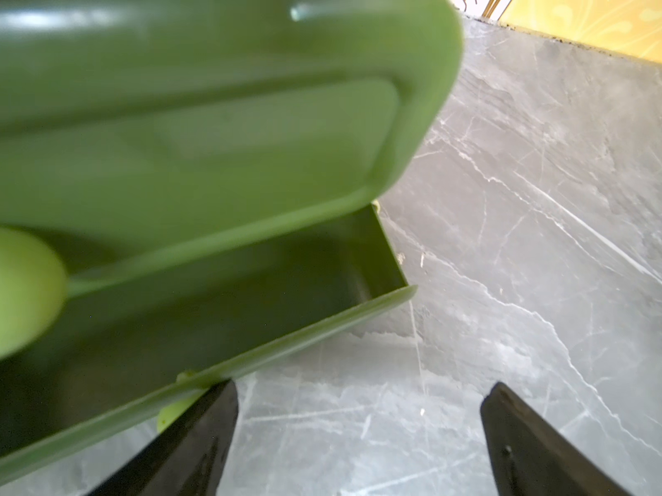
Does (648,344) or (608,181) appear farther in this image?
(608,181)

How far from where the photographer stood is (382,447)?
0.499 feet

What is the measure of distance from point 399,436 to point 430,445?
1.8 centimetres

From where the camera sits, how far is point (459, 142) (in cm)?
21.8

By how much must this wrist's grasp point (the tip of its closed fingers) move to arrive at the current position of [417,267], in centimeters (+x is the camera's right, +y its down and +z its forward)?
(5.1, -3.6, 8.8)

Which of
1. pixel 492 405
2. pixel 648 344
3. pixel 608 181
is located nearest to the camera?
pixel 492 405

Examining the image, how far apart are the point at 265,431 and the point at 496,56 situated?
34.7 centimetres

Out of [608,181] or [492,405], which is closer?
[492,405]

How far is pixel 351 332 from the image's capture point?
168mm

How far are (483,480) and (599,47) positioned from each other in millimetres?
447

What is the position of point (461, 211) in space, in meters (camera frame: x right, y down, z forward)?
(0.098, -0.025, 0.199)

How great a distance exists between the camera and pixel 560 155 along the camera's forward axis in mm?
224

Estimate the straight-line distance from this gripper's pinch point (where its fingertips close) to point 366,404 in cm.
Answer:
7.2

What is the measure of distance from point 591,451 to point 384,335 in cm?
14.1

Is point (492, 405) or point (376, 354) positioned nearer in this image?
point (492, 405)

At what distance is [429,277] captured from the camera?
182 millimetres

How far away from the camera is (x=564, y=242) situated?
0.199 metres

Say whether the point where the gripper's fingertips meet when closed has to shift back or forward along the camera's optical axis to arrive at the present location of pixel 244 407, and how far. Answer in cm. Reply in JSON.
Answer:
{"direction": "forward", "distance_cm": 5.8}

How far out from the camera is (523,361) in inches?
6.72

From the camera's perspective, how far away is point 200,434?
80 millimetres

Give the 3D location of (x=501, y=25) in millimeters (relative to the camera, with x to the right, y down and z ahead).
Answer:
(188, -229, 284)

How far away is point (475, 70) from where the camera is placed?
0.245 meters

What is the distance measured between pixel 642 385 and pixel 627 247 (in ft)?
0.318

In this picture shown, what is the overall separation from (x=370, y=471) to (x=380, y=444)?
13 mm

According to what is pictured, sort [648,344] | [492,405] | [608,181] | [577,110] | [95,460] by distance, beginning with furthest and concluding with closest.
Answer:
[577,110]
[608,181]
[648,344]
[95,460]
[492,405]

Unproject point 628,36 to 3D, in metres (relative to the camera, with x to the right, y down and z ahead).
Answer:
(0.347, -0.231, 0.287)

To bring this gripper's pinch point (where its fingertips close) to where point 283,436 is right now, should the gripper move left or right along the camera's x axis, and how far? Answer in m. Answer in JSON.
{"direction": "left", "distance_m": 0.033}
